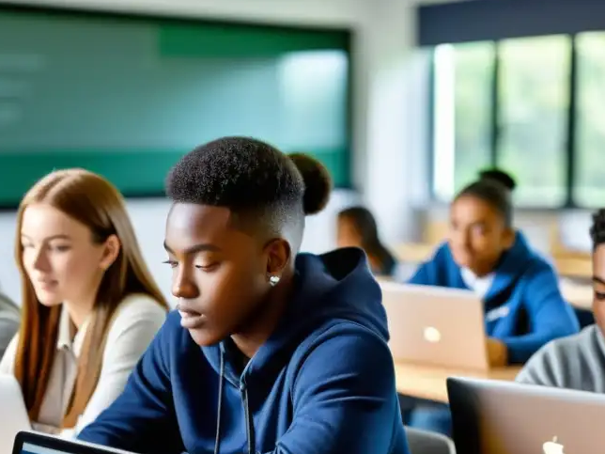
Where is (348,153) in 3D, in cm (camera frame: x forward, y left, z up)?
(875, -35, 56)

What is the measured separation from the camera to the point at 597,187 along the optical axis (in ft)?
25.7

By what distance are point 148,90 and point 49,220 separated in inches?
203

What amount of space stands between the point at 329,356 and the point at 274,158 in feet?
1.08

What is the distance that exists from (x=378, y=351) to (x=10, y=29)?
217 inches

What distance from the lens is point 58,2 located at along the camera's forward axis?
693cm

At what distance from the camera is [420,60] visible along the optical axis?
8.98 metres

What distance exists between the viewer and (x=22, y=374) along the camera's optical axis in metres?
2.35

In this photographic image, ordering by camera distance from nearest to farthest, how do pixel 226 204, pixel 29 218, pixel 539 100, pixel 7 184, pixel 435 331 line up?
1. pixel 226 204
2. pixel 29 218
3. pixel 435 331
4. pixel 7 184
5. pixel 539 100

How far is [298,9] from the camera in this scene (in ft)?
26.9

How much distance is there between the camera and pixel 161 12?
748cm

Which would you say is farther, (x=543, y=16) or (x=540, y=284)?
(x=543, y=16)

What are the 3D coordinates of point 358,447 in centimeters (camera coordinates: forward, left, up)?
(164, -8, -32)

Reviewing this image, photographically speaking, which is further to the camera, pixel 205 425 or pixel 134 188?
pixel 134 188

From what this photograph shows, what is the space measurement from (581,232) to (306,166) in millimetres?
4777

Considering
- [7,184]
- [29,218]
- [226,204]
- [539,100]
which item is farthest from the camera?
[539,100]

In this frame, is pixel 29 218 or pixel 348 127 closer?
pixel 29 218

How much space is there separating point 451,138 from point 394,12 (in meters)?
1.06

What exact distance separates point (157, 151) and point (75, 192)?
16.9ft

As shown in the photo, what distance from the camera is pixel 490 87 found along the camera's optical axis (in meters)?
8.52

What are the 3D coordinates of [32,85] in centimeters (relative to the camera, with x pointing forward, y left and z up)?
(684, 160, 84)

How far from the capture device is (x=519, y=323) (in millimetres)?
3678

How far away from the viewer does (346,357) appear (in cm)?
170
